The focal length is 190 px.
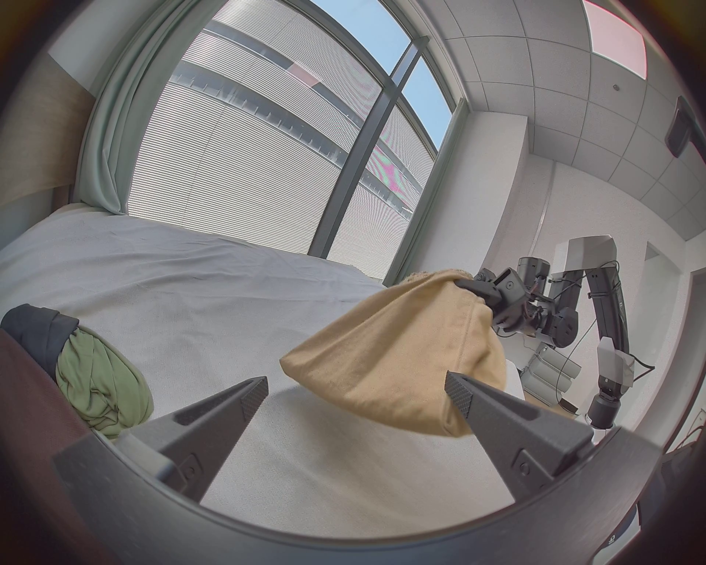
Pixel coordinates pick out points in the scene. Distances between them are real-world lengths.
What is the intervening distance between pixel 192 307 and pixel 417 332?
0.409 meters

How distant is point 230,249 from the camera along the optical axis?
0.744m

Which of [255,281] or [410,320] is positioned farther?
[255,281]

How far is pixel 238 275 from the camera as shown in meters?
0.552

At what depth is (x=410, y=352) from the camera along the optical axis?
15.8cm

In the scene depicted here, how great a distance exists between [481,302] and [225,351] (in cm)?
36.6

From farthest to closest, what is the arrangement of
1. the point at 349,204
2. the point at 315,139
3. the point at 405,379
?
1. the point at 349,204
2. the point at 315,139
3. the point at 405,379

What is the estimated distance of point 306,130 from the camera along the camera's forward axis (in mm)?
1049

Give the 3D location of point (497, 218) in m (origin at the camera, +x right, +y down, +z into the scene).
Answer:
(1.494, -0.664, 1.624)

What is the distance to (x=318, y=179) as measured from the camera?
1299 millimetres

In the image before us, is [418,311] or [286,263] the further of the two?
[286,263]

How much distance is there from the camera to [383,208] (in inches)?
68.93

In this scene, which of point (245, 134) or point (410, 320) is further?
point (245, 134)

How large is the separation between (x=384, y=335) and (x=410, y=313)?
3.5 cm

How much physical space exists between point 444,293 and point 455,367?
0.095m

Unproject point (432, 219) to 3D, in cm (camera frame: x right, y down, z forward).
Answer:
(91.3, -72.2, 202.5)

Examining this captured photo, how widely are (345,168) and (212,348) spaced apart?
59.82 inches

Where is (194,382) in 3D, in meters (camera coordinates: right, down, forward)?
(-0.212, 0.134, 0.192)

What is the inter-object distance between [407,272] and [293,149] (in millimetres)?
1636

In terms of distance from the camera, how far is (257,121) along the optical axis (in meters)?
0.826

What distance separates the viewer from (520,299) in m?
0.187

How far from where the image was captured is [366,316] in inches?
8.41

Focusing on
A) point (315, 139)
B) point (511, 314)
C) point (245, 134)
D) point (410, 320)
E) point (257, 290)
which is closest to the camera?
point (410, 320)
